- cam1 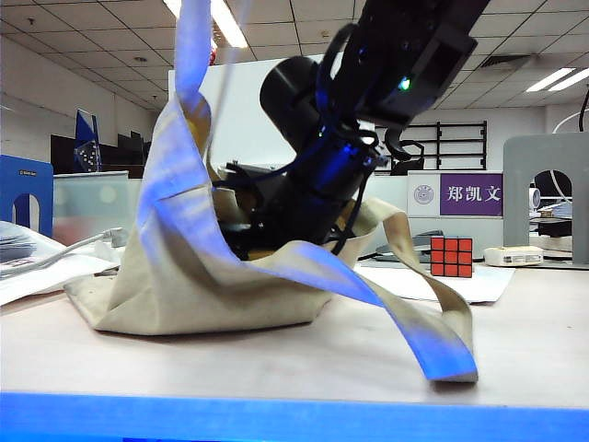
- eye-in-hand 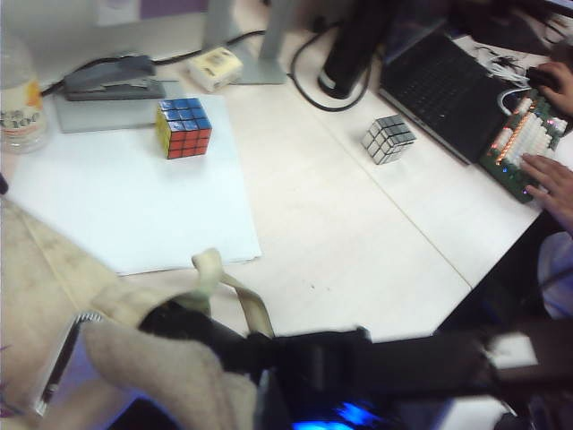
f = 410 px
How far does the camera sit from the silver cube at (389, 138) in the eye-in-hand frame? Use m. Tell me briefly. The camera is 0.683 metres from the silver cube at (389, 138) in the eye-in-hand frame.
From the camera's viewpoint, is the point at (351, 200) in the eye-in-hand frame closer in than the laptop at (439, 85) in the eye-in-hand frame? Yes
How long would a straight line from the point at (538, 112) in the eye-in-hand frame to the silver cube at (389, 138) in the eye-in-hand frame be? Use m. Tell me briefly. Estimated: 0.503 metres.
